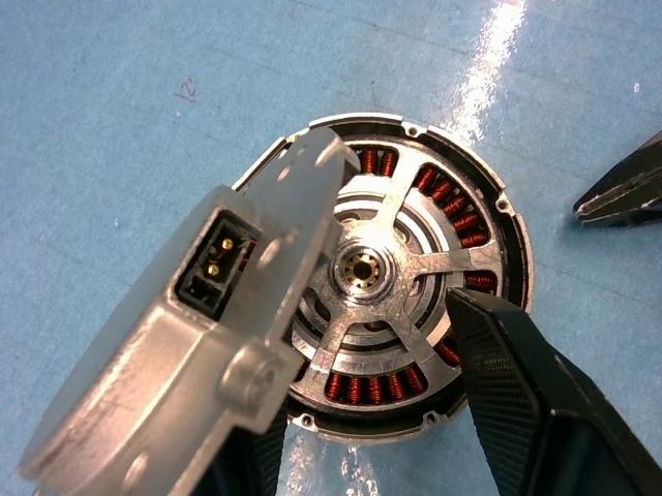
**Which sits in front relative to the camera, the spot at (194, 128) or the spot at (410, 265)? Reply in plain English.**
Depth-wise, of the spot at (194, 128) and the spot at (410, 265), the nearer is the spot at (410, 265).

**What distance separates the spot at (194, 128) from the spot at (446, 385)? Reply in plain English.**
The spot at (194, 128) and the spot at (446, 385) sit about 5.6 in from each other.

**Measure the straight-line distance from the spot at (447, 98) to the spot at (410, 265). Reply in plain English.**
The distance separating the spot at (447, 98) and the spot at (410, 265) is roughly 3.4 in.

**I'd like the distance from the camera to the spot at (342, 165). Reply in plain English.**
The camera depth at the spot at (342, 165) is 2.9 in.

**How far are the spot at (440, 111) and the spot at (342, 165) from each other? Reply in plain English.**
Measured point to point, the spot at (440, 111) and the spot at (342, 165) are 4.3 in apart.

**Let me know the depth of the spot at (441, 191). Reply in plain English.**
The camera depth at the spot at (441, 191) is 5.0 in.

